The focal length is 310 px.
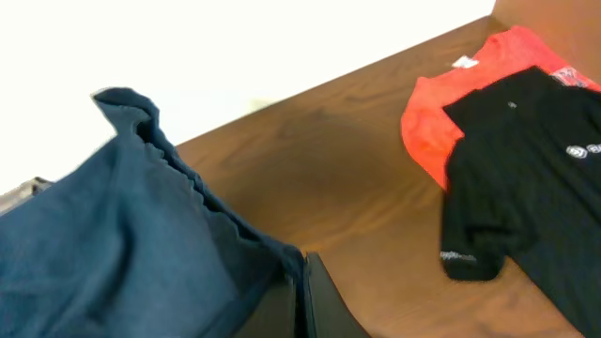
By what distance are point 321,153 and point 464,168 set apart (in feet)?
0.830

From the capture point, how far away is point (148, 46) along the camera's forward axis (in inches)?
19.14

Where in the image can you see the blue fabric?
[123, 234]

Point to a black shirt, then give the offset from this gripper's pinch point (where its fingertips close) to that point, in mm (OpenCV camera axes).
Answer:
[535, 188], offset (370, -3, 374)

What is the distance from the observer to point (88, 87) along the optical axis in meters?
0.509

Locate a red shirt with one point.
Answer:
[461, 89]

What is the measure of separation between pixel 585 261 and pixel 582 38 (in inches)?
15.21

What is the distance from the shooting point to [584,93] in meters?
0.521

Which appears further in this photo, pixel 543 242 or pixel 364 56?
pixel 364 56

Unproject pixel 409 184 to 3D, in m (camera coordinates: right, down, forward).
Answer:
(0.197, 0.029, 0.534)

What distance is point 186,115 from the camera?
620 mm

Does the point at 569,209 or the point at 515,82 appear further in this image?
the point at 515,82

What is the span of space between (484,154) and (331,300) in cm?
54.3

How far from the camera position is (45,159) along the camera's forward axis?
596 mm

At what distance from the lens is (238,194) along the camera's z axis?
59.6 centimetres

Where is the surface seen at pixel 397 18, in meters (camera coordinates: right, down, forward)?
(0.202, -0.303, 0.613)

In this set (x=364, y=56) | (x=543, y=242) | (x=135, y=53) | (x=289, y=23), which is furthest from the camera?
(x=364, y=56)

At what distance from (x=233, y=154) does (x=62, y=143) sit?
1.062 feet

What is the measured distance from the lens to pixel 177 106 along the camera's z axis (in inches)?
23.45

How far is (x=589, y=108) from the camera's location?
505 mm
